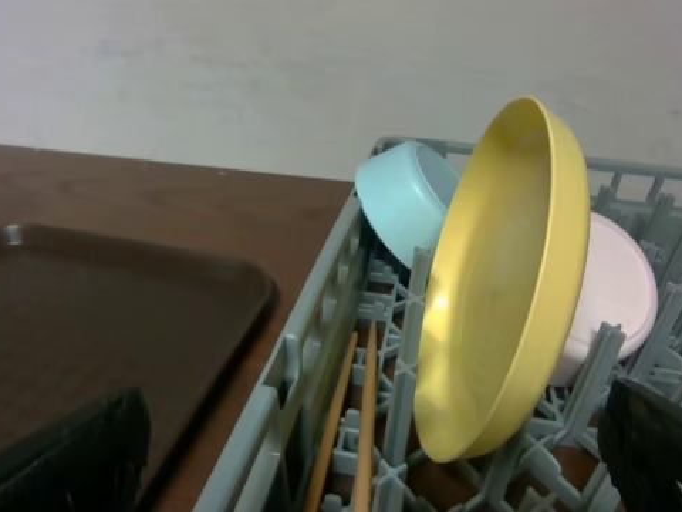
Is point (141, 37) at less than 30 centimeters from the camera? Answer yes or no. no
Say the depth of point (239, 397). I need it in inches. 12.2 inches
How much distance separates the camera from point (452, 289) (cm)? 30.8 centimeters
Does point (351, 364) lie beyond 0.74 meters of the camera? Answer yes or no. no
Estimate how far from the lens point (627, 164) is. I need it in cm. 43.9 centimeters
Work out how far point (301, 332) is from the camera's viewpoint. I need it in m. 0.221 meters
